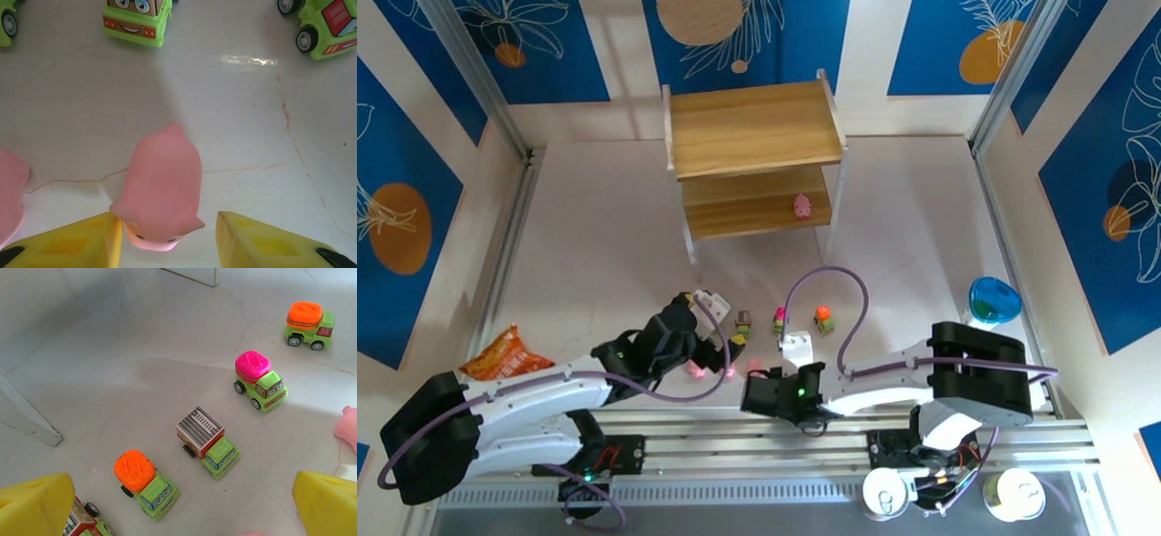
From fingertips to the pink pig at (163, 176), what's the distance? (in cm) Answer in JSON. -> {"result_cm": 2.1}
